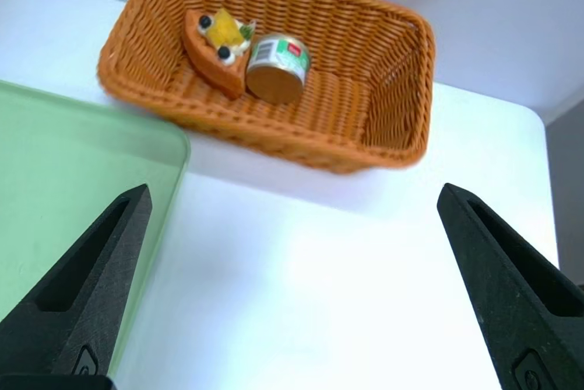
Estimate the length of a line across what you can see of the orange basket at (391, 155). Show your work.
True size ~ 29.5 cm
Opposite edges: (102, 87), (432, 87)
Size in pixels = 432 - 102 = 330 px
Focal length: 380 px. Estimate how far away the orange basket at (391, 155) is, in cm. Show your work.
Distance = focal length * true size / size in pixels = 380 * 29.5 / 330 = 34.0 cm
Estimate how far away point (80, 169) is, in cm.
37.4
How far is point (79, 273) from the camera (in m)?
0.084
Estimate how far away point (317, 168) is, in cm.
40.7
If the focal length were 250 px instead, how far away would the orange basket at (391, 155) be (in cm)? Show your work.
Distance = focal length * true size / size in pixels = 250 * 29.5 / 330 = 22.3 cm
